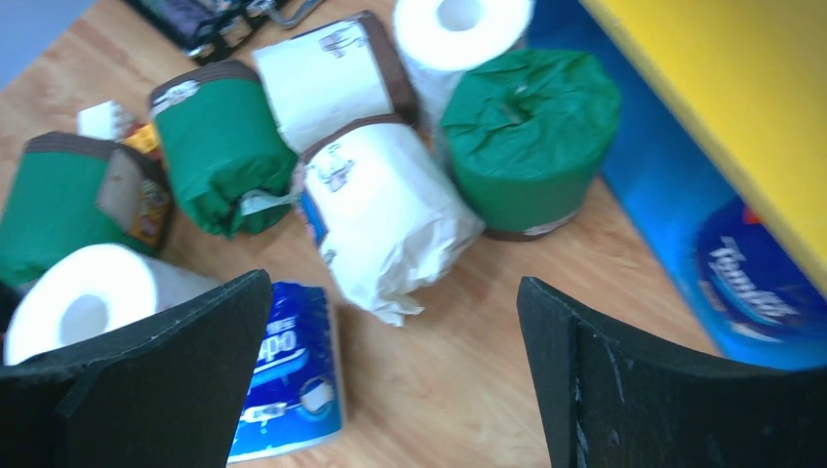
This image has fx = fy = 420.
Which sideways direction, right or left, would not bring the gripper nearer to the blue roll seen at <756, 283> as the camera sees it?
left

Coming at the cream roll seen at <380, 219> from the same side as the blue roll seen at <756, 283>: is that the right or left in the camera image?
right

